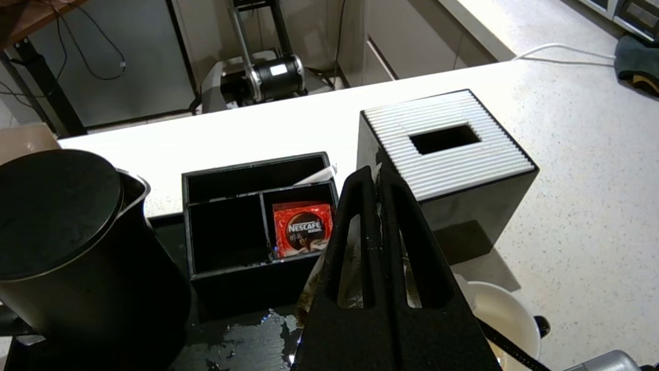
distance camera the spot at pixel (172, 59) About 1549 mm.
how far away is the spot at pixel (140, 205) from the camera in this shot About 327 mm.
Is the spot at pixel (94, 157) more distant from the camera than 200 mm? Yes.
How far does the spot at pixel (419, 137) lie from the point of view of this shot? About 412 mm.
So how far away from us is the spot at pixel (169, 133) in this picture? About 619 mm.
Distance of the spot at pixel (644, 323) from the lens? About 430 mm.
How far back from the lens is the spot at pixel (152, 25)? About 1434 mm.
